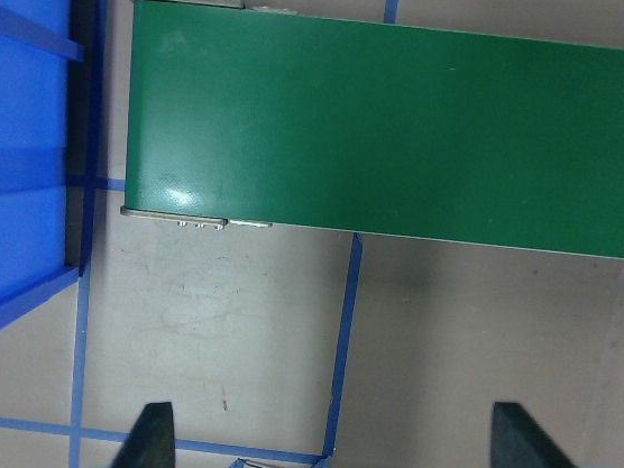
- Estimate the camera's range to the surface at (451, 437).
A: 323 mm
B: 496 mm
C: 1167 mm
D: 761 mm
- B
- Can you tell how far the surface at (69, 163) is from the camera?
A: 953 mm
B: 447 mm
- B
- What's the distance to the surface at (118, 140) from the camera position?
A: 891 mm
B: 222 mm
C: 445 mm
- C
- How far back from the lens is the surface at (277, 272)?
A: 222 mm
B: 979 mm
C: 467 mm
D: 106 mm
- C
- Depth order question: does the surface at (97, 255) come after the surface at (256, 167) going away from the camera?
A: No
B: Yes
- B
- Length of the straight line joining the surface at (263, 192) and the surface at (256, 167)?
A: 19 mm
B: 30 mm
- A
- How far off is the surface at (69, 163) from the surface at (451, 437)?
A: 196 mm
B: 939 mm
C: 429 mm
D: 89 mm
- C
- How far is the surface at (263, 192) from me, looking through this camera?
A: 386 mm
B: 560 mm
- A
